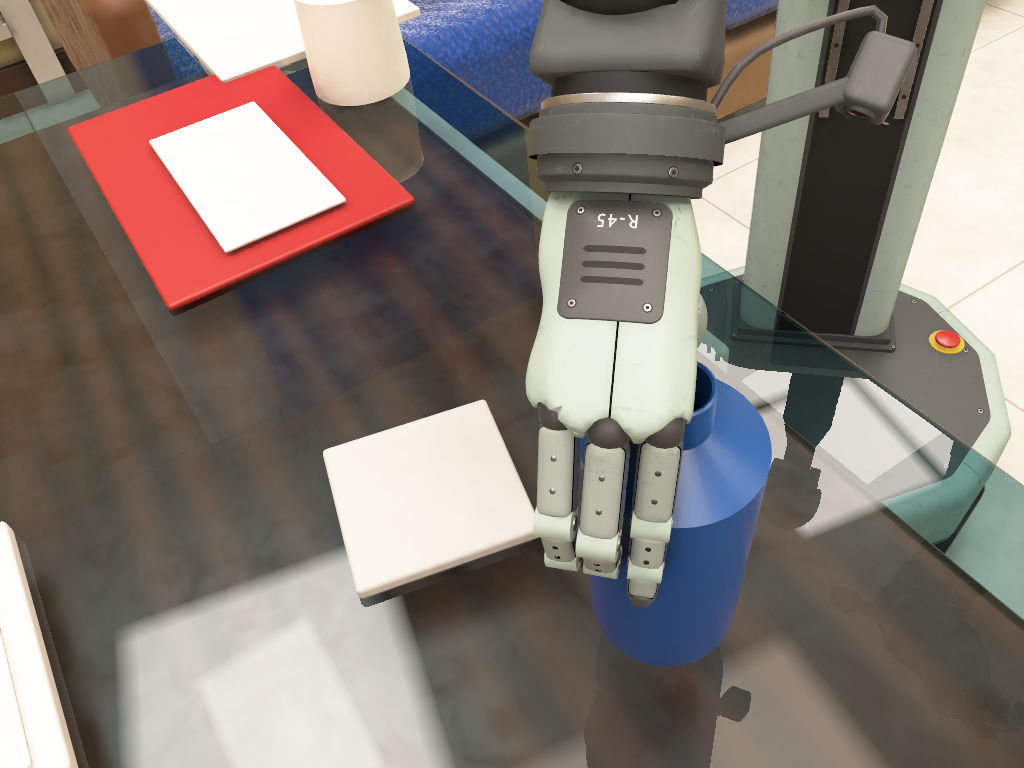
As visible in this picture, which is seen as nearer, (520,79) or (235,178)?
(235,178)

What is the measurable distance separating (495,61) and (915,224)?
34.20 inches

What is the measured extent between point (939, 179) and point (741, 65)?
1864mm

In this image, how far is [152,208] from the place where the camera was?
2.505 feet

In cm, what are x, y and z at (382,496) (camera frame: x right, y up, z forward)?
(-7.8, -6.8, 51.9)

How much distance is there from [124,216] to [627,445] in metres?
0.632

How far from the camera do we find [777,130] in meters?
1.045

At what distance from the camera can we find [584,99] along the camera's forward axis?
0.884 feet

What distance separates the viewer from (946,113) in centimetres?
99.0

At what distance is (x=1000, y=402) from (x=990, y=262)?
668mm

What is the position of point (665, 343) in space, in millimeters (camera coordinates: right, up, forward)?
(48, 13, 273)

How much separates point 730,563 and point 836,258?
924 mm

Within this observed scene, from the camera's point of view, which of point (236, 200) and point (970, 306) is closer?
point (236, 200)

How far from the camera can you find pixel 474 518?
50.2 centimetres

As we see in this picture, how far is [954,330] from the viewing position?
1261 mm

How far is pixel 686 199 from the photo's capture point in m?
0.289

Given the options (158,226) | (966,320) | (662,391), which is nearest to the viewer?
(662,391)

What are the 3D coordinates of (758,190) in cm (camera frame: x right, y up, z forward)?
(32.2, 25.3, 112.9)

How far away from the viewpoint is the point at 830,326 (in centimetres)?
124.5

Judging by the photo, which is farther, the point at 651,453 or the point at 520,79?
the point at 520,79

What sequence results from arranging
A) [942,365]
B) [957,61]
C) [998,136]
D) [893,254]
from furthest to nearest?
[998,136] → [942,365] → [893,254] → [957,61]

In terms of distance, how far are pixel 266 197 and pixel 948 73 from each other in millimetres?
743

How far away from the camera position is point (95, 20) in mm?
1224
